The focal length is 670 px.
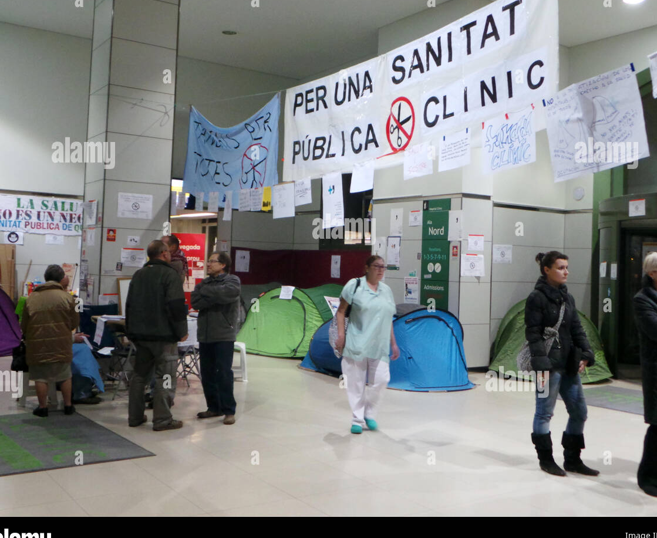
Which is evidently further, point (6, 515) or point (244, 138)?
point (244, 138)

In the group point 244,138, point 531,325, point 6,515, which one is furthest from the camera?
point 244,138

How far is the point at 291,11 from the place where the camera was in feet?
32.2

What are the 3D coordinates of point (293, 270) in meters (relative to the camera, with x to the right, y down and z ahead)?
(-0.68, 0.03, 13.23)

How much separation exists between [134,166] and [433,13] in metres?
4.70

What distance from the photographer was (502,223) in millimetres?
9459

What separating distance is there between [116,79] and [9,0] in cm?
353

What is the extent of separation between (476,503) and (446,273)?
506 centimetres

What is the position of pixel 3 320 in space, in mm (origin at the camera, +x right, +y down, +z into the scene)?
(-4499, 705, 9426)

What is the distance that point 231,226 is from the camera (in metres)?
12.7

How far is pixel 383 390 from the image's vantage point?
5869 millimetres

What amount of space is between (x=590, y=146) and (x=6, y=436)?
5.11 metres

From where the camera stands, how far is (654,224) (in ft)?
28.5

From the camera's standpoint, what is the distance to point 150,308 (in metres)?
5.73

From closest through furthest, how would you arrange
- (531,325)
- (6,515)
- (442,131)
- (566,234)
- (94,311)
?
(6,515), (531,325), (442,131), (94,311), (566,234)

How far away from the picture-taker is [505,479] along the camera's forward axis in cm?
459

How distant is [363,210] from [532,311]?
772 cm

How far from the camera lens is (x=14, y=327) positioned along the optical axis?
9.55 m

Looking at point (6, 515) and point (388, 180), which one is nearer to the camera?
point (6, 515)

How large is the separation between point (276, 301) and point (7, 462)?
6.11 meters

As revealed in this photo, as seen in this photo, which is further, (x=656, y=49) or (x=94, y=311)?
(x=656, y=49)

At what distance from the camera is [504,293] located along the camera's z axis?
31.1 feet

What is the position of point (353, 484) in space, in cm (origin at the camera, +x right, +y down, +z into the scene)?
(16, 141, 441)
